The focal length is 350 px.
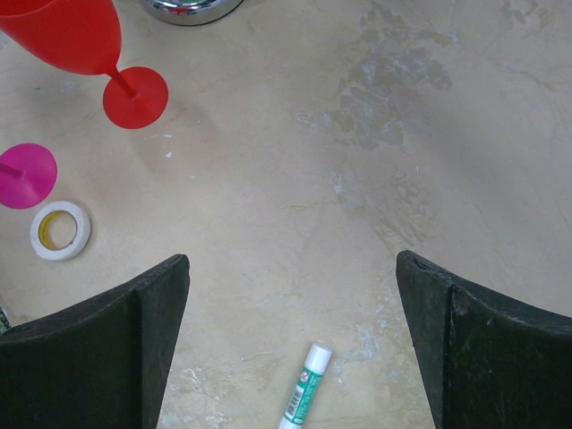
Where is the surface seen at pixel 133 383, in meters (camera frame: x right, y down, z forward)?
(-0.043, 0.048, 0.099)

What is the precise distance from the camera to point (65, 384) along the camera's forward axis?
2.76 inches

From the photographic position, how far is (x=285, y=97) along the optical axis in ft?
1.266

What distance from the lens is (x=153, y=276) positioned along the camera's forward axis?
117 millimetres

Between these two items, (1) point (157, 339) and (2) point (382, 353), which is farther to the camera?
(2) point (382, 353)

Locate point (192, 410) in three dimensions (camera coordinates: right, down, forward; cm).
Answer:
(-9.0, 18.7, 33.1)

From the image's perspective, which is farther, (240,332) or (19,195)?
(19,195)

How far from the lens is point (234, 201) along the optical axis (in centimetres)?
36.7

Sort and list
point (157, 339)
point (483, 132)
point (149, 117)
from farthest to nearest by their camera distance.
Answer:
point (149, 117), point (483, 132), point (157, 339)

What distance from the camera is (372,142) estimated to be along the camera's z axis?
369 mm

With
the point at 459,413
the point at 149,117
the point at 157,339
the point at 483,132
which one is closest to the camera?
the point at 459,413

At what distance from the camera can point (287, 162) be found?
1.219 ft

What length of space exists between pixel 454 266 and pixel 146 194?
1.062 feet

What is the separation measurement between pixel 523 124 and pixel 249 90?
0.965ft

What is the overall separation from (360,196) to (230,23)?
25.0cm

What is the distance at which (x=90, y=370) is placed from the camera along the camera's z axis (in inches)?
3.09

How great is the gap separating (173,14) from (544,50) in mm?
414

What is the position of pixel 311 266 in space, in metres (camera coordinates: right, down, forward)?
(0.026, 0.052, 0.349)

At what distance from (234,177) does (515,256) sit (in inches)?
11.51

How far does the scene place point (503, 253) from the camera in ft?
1.114

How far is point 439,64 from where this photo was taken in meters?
0.381

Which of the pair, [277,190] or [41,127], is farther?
[41,127]

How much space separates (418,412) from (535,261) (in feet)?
0.607
